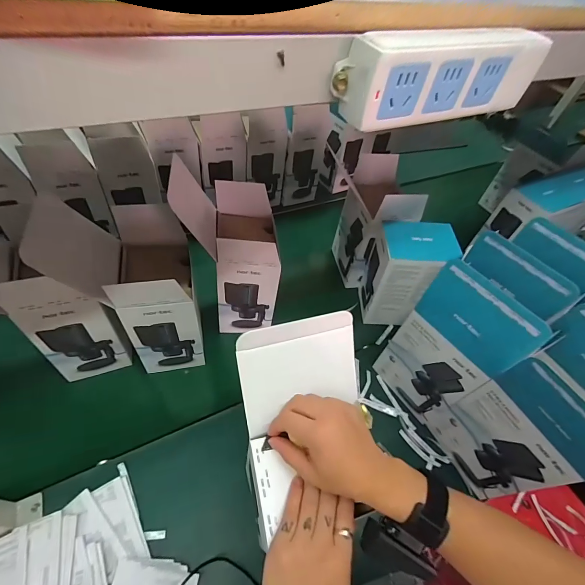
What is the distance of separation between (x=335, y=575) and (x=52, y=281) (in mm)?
473

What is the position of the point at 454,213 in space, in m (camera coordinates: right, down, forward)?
(0.833, -0.407, 1.671)

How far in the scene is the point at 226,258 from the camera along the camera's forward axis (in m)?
0.554

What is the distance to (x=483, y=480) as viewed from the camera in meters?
0.570

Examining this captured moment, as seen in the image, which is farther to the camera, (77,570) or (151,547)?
(151,547)

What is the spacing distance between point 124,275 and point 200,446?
1.006 ft

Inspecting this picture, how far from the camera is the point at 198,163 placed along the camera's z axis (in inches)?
32.33

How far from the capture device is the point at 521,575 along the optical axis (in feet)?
0.963

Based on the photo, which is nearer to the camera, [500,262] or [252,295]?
[500,262]

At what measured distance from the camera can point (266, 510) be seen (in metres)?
0.353

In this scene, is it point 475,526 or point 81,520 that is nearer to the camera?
point 475,526

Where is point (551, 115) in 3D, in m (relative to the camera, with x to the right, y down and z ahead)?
(1.051, -0.718, 1.319)

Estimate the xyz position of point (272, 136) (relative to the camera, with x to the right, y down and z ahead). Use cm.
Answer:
(-5.2, -40.0, 83.0)

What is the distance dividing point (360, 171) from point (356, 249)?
0.179m

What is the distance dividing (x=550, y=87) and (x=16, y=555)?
7.429 feet

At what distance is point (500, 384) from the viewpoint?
1.534ft

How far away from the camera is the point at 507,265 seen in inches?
18.98

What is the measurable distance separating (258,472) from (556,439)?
375 mm

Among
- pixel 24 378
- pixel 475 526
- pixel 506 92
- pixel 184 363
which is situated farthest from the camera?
pixel 24 378

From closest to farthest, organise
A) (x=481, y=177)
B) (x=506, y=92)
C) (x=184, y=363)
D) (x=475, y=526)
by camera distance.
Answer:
(x=506, y=92)
(x=475, y=526)
(x=184, y=363)
(x=481, y=177)

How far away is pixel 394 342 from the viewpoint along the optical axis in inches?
24.41

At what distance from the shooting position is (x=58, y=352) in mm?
568

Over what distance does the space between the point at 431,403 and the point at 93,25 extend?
2.184 feet
